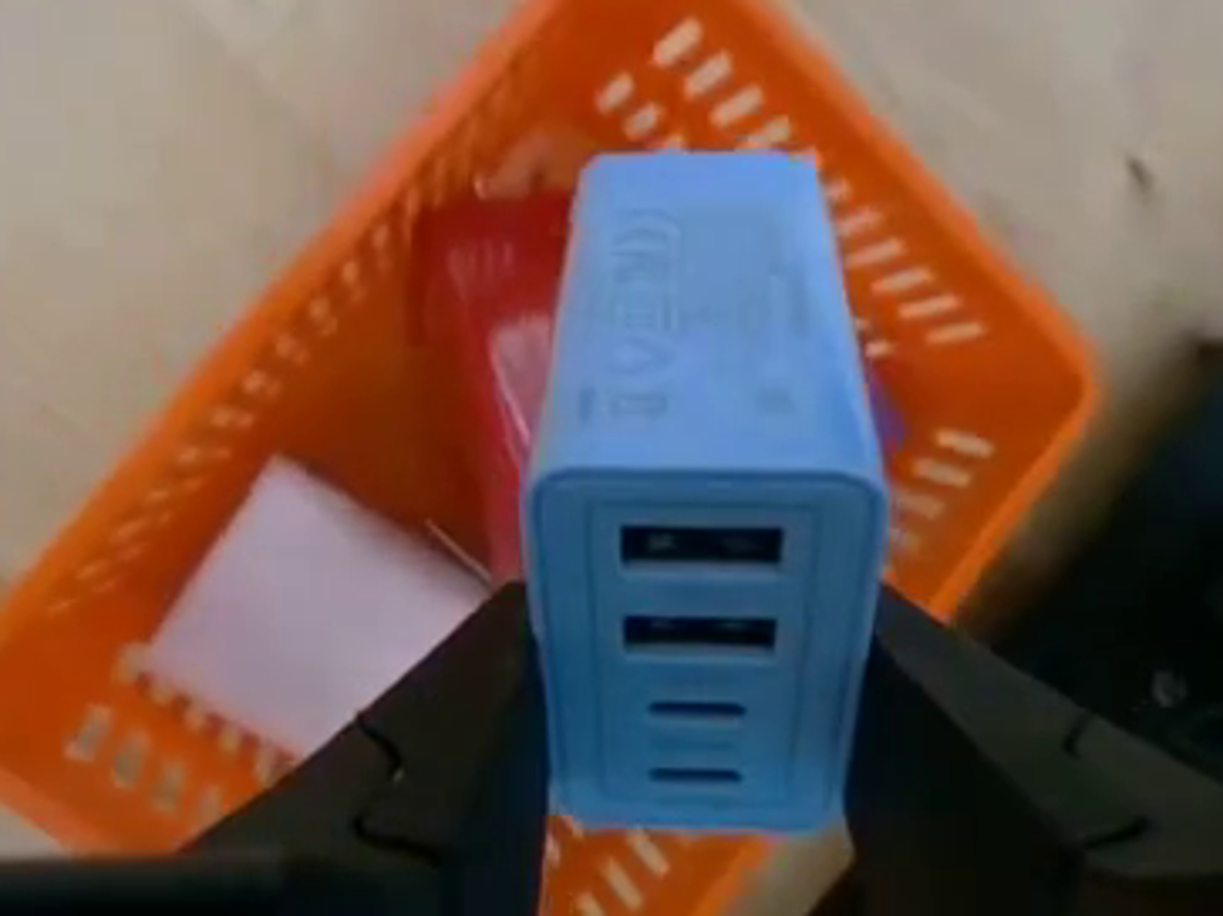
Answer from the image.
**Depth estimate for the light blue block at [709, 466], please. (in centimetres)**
7.8 centimetres.

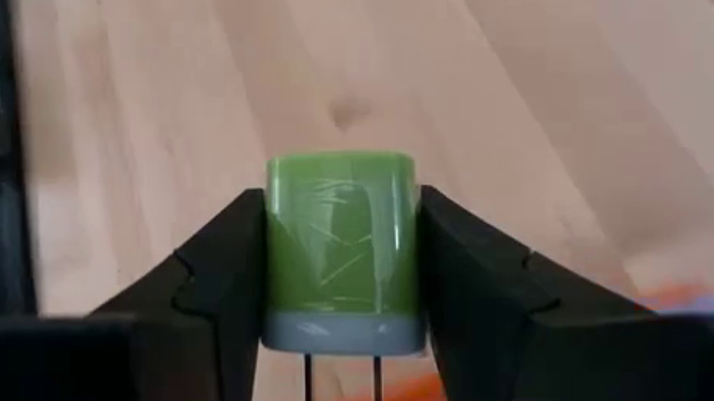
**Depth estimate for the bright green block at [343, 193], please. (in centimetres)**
8.6 centimetres.

